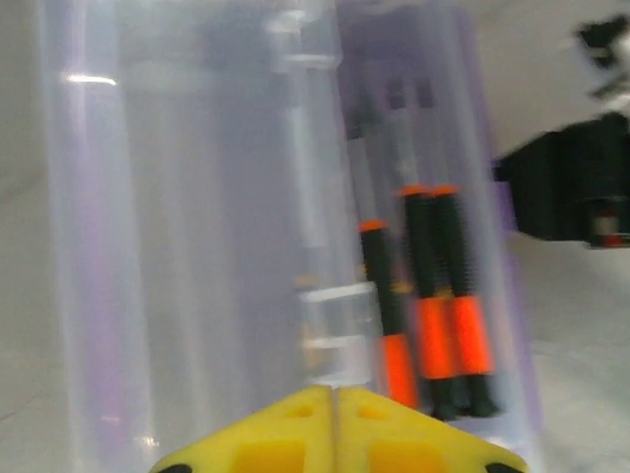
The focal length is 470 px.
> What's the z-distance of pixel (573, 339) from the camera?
329 mm.
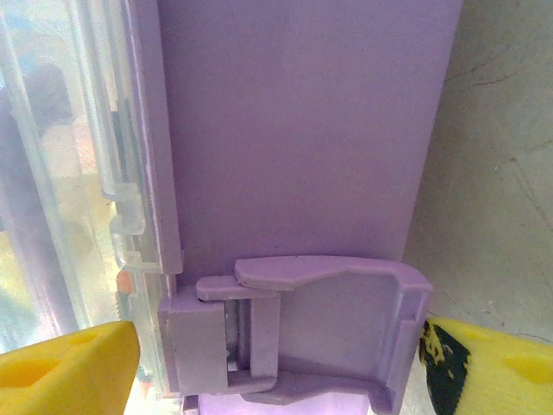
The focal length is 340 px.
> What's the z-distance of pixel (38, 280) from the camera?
96 mm.
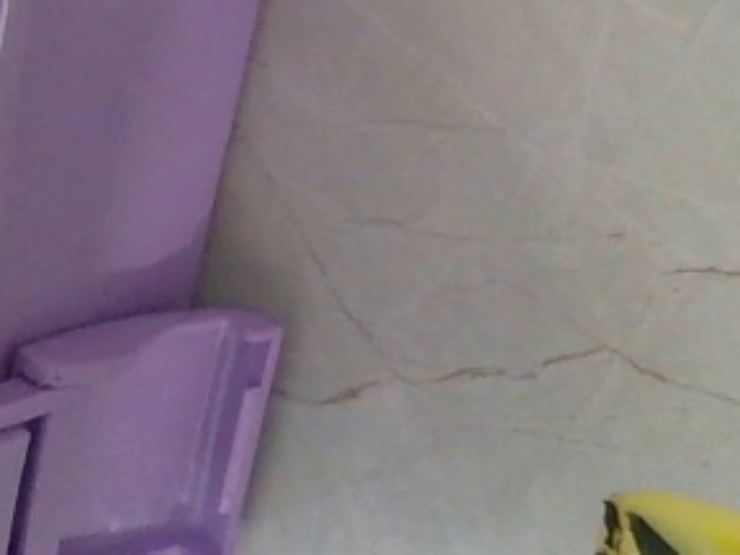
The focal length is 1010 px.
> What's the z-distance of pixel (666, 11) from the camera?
146 mm.
